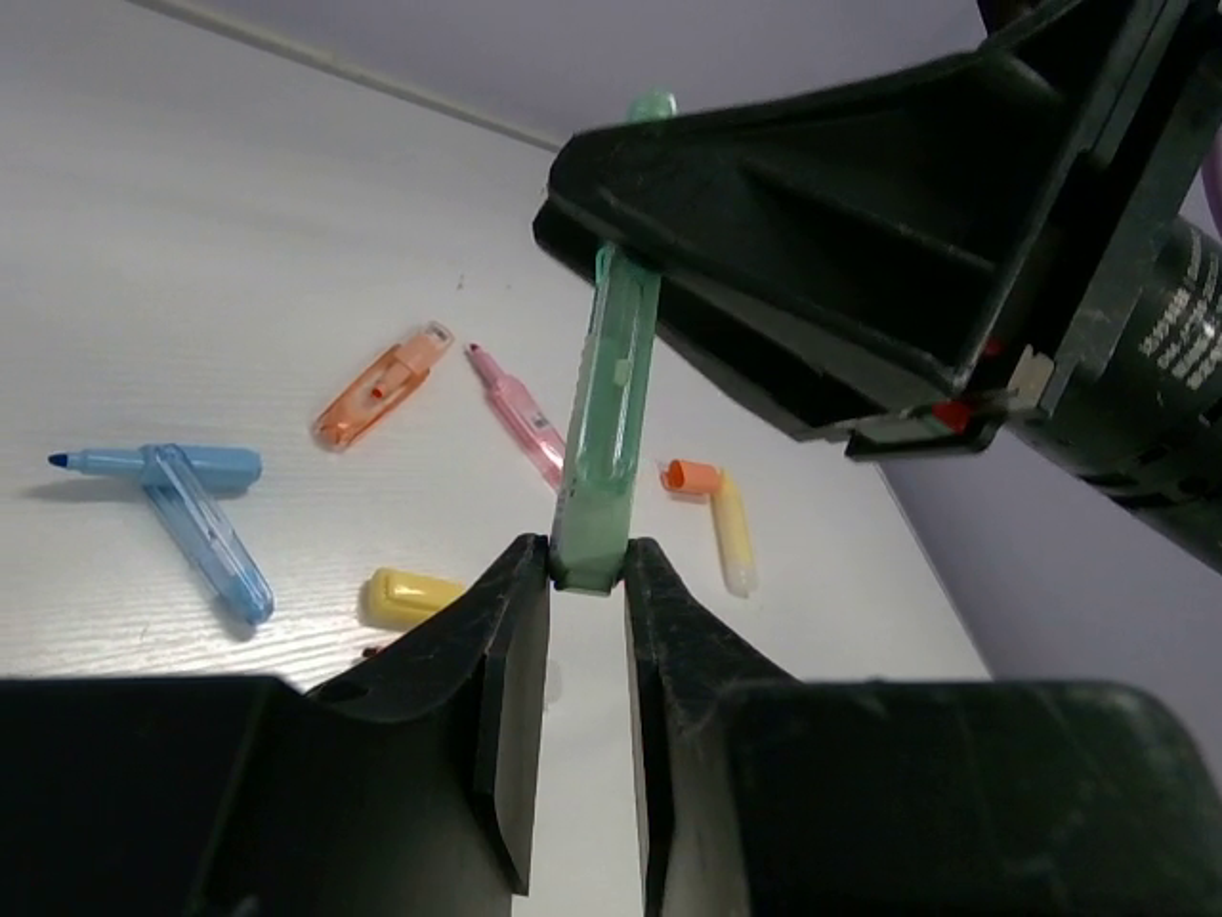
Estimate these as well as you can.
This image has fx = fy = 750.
Q: Taking depth into account, what's the distance between the blue highlighter at <207, 539> and the green highlighter at <611, 440>? Roughly is fine. Write numbers in words.
A: Twenty-five centimetres.
Q: What is the maximum extent of the green highlighter at <611, 440>? Roughly is fine. Write numbers in words.
A: Six centimetres.
Q: How far is the orange cap at <695, 478> away from the yellow cap at <409, 598>? Roughly is fine. Write numbers in words.
A: Twenty-five centimetres.
